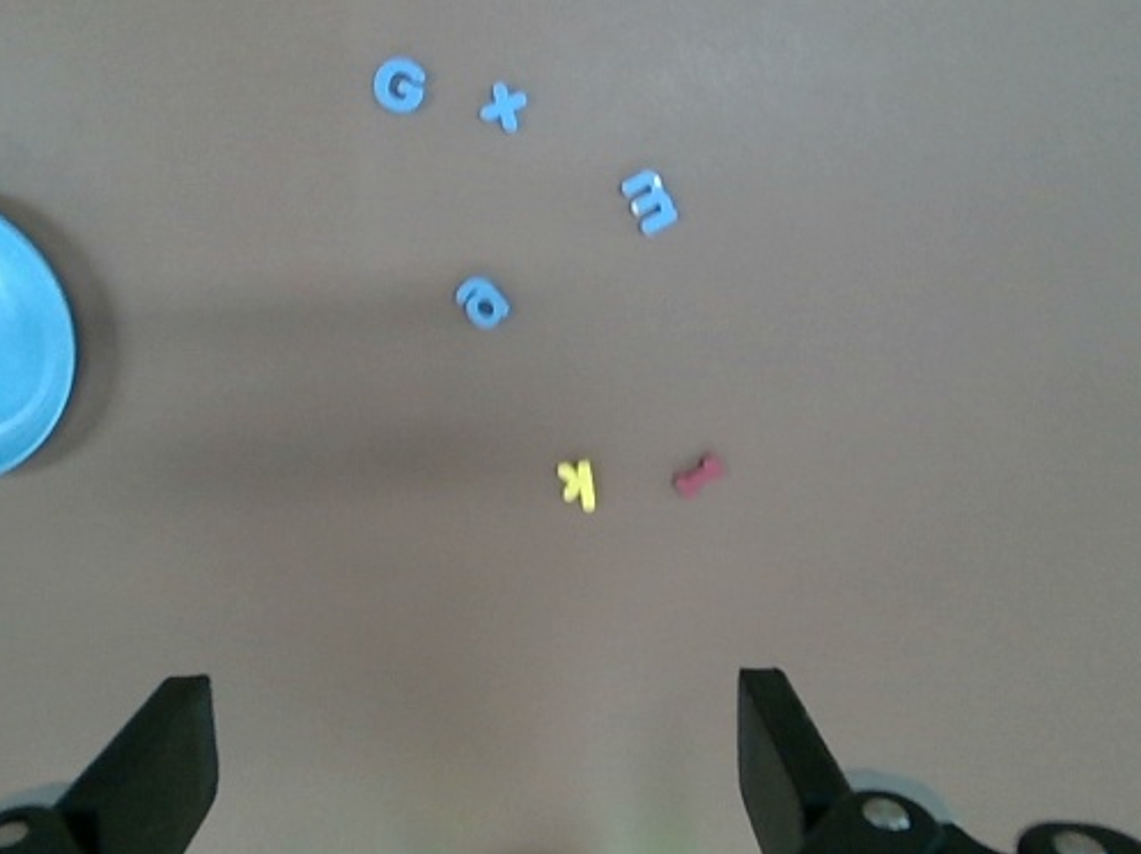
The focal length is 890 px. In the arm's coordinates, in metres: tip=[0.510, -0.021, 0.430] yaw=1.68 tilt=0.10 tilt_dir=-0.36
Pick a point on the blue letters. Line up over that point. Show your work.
Blue letters: pixel (483, 299)
Going straight down, the gripper lands at: (543, 318)
Offset right in the image ≈ -0.039 m
Offset up in the image ≈ 0.013 m
Image right, in the arm's axes = (cos(yaw), sin(yaw)) = (cos(1.68), sin(1.68)) = (-0.109, 0.994)
Image up, in the arm's axes = (-sin(yaw), cos(yaw)) = (-0.994, -0.109)
Move = offset right × image right + offset up × image up = -0.039 × (-0.109, 0.994) + 0.013 × (-0.994, -0.109) = (-0.009, -0.040) m
New position = tip + move = (0.510, -0.021) + (-0.009, -0.040) = (0.501, -0.061) m
Distance to move = √((-0.009)² + (-0.040)²) = 0.041 m
Lined up already (within 0.02 m)? 0.041 ≥ 0.02, so no
